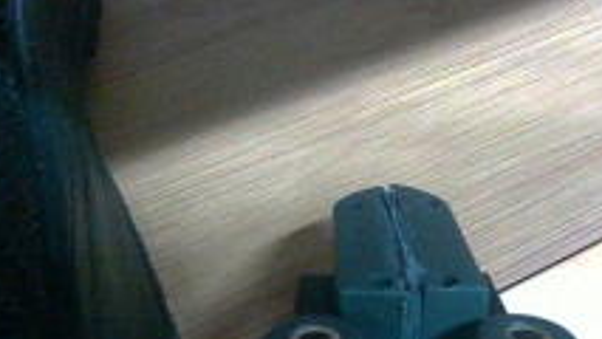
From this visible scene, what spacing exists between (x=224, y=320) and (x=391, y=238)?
0.041 meters

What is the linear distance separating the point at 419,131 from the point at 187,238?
0.054 metres

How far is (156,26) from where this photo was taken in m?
0.153

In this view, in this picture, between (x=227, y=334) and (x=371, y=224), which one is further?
(x=227, y=334)

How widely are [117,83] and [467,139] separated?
7.9cm

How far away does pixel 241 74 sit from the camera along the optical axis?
143 mm

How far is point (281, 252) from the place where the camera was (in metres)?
0.118

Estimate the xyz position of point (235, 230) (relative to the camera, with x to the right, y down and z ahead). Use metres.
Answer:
(-0.013, 0.012, 0.121)

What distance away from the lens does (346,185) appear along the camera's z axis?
126 mm

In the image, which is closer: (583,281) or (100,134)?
(583,281)

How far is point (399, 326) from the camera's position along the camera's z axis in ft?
0.243

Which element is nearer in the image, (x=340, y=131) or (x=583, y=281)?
(x=583, y=281)

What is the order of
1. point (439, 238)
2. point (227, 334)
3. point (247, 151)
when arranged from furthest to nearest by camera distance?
point (247, 151), point (227, 334), point (439, 238)

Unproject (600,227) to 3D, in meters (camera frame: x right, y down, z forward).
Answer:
(0.059, 0.011, 0.118)

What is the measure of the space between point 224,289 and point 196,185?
2.4cm

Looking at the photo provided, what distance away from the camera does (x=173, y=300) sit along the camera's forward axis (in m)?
0.113

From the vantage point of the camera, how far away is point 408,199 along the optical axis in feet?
0.310

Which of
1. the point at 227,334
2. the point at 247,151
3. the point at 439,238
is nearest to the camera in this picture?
the point at 439,238

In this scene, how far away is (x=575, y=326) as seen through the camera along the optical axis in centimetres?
10.6

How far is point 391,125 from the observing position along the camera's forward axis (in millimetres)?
133

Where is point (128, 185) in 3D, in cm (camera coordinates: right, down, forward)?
(-3.5, 0.3, 12.8)

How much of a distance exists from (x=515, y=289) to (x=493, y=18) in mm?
71

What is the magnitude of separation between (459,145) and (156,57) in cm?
7.2
